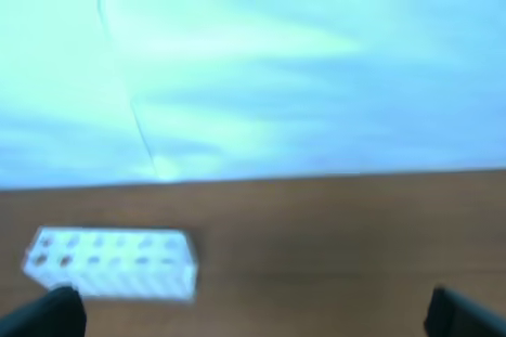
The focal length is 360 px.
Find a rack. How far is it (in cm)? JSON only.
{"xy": [112, 261], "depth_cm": 39.7}
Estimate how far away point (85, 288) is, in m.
0.445
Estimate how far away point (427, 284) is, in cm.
46.9
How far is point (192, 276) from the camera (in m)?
0.450
